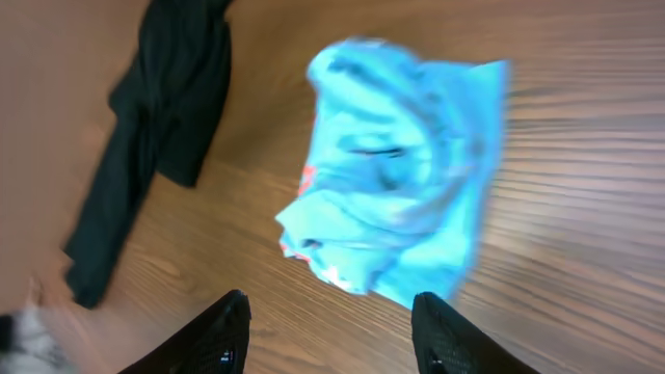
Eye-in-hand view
The range from the camera to the surface at (611, 243) is 0.221 m.
Comparing how far the surface at (534, 137) and the surface at (77, 319) are from the camera, the farther is the surface at (77, 319).
As for the surface at (47, 123) and the surface at (328, 137), the farther away is the surface at (47, 123).
Relative to the camera, the surface at (67, 282) sits at a depth of 0.619 m.
The actual distance between the surface at (534, 137) and the surface at (508, 94) is close to 0.041 m.
The depth at the surface at (508, 94) is 0.268 m.
